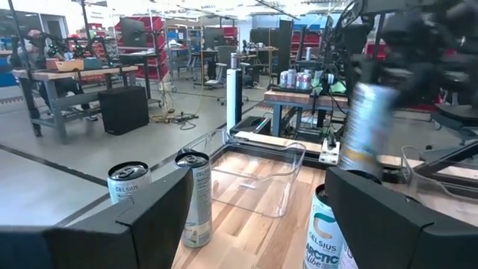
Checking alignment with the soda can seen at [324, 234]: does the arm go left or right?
right
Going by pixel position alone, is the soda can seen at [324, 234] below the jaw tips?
yes
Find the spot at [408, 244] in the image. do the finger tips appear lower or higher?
higher
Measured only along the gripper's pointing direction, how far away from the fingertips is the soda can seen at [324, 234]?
about 5.1 inches
